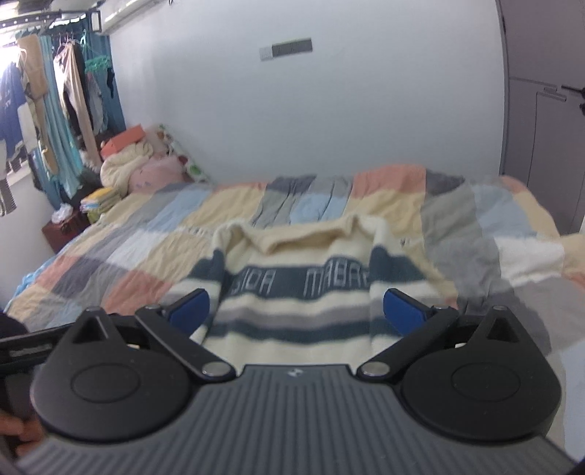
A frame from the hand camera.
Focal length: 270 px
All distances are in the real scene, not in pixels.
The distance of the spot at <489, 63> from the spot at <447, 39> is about 31 centimeters.
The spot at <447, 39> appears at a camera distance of 115 centimeters.
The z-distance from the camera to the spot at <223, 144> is 194 centimeters.
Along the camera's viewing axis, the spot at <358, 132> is 164 centimeters out.
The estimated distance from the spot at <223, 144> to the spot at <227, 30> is 87 centimeters.
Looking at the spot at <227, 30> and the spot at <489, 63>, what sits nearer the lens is the spot at <489, 63>.
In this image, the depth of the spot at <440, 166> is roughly 159 centimeters.
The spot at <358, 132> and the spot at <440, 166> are 59 centimeters apart.
